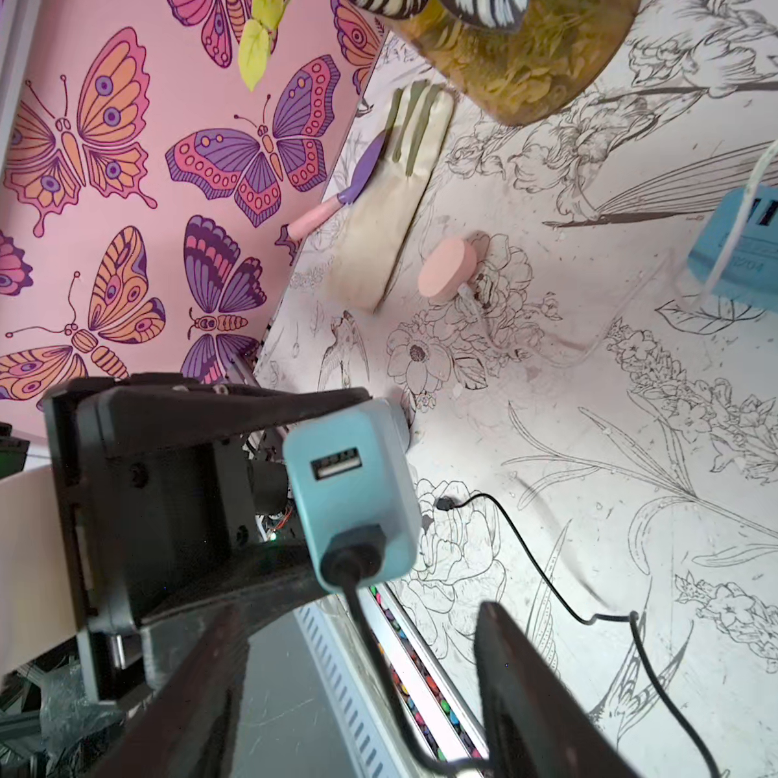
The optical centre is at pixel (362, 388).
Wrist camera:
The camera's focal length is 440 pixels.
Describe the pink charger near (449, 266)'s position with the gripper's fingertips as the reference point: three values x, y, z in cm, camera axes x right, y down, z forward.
[8.3, -14.9, 30.4]
